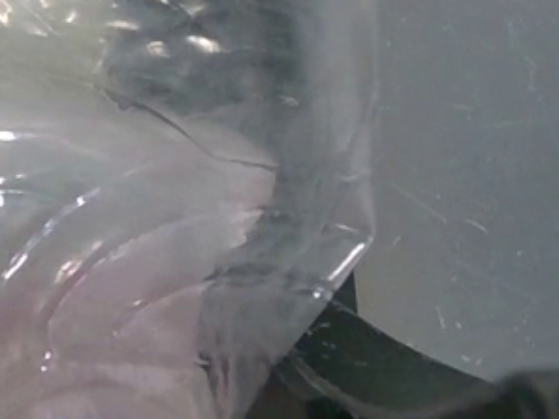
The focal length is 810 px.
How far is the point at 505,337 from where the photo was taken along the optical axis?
0.46m

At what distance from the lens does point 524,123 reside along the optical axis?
19.29 inches

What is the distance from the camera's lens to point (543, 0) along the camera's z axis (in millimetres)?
513

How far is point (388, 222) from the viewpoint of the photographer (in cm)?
43.7

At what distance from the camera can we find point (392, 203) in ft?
1.45

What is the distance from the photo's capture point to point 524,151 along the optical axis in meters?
0.49

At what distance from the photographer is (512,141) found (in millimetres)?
484

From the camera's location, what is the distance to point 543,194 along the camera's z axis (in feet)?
1.60
